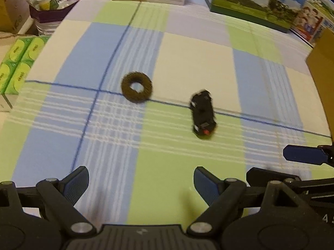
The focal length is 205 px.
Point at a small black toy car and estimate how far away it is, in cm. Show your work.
Position in the image: (203, 115)
Opposite edges: (191, 116), (214, 112)
Size in pixels = sqrt((214 - 191)^2 + (116 - 112)^2) = 23 px
Physical size ≈ 3.2 cm
Distance from the camera = focal length * physical size / size in pixels = 205 * 3.2 / 23 = 28.5 cm
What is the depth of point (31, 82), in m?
0.291
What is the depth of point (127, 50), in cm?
34.3
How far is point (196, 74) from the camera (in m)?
0.328
